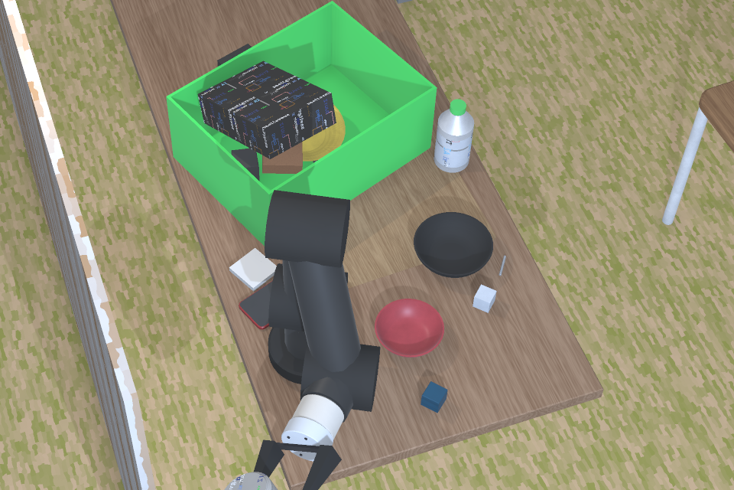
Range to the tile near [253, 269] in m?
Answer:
Approximately 2.5 m
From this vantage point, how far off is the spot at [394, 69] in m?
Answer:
Approximately 2.7 m
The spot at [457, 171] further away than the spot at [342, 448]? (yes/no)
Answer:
Yes
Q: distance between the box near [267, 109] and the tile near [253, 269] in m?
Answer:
Approximately 0.3 m
